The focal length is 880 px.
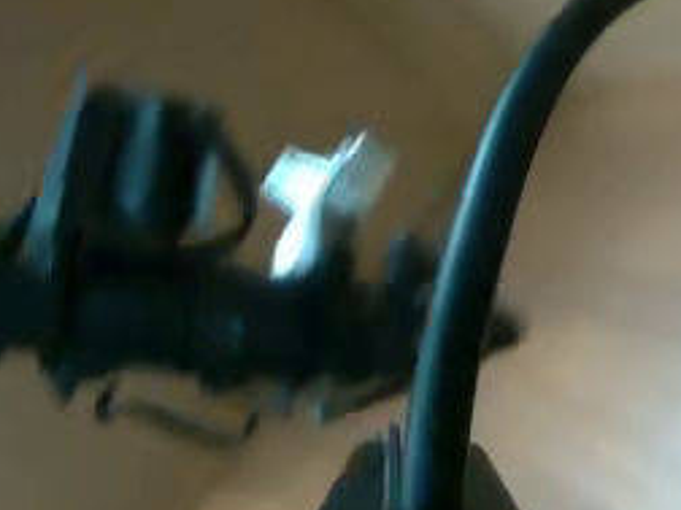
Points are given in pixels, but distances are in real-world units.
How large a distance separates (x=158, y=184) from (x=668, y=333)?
42.3 centimetres

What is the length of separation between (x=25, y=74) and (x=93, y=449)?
38.0 cm

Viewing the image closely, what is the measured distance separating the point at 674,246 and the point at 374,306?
1.305 feet

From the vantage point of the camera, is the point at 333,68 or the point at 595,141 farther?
the point at 333,68

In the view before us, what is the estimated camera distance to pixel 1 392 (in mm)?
893

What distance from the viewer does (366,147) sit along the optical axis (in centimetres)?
45.2

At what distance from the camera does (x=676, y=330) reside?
639 millimetres

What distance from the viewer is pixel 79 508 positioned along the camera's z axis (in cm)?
94.3

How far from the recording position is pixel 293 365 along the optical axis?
1.309 feet

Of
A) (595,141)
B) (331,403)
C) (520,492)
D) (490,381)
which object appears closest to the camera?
(331,403)

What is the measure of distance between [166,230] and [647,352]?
16.09 inches

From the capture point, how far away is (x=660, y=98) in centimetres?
82.5

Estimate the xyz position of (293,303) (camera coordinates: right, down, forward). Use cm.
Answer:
(-2.0, 2.1, 39.8)

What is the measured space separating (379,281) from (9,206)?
0.586m

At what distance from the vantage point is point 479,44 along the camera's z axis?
100.8cm

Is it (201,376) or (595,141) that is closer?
(201,376)

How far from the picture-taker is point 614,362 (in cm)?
66.6

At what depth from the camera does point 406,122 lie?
0.992m

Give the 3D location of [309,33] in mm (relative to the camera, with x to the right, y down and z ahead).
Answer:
(-32, -240, 936)

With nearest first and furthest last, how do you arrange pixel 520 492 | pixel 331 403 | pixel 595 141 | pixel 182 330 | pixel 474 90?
1. pixel 182 330
2. pixel 331 403
3. pixel 520 492
4. pixel 595 141
5. pixel 474 90

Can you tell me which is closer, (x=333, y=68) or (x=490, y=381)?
(x=490, y=381)

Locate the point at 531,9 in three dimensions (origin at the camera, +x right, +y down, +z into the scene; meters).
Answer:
(0.209, -0.268, 0.923)

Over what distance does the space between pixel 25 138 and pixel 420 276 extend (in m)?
0.598
